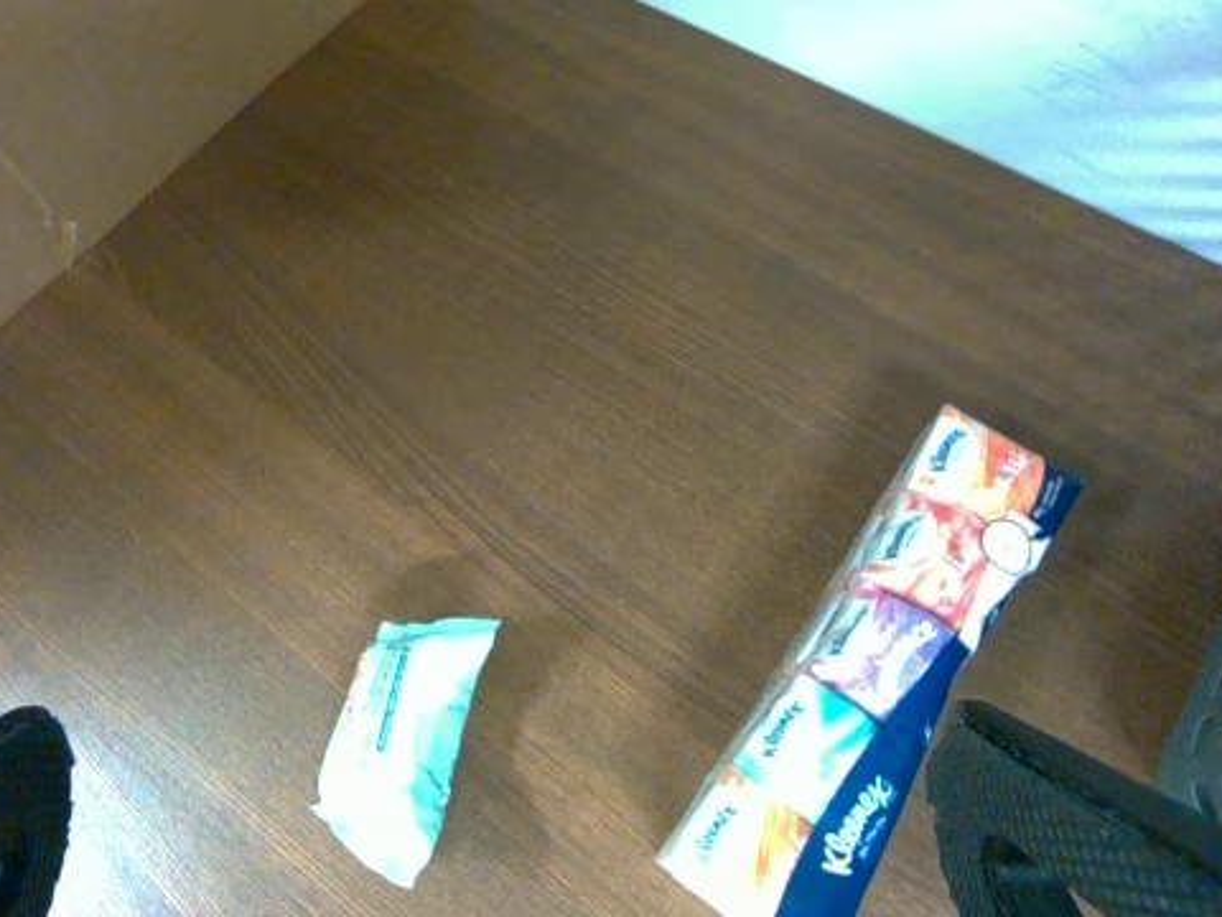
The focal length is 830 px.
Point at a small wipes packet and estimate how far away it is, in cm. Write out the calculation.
Pixel: (395, 737)
Edges: (363, 862), (431, 624)
Apparent span = √((431 - 363)² + (862 - 624)²) = 248 px
Actual span ≈ 11.2 cm
Depth = focal length · actual span / apparent span = 830 · 11.2 / 248 = 37.5 cm
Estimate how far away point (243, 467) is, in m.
0.499
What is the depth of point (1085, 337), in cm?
49.3
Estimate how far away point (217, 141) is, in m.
0.610
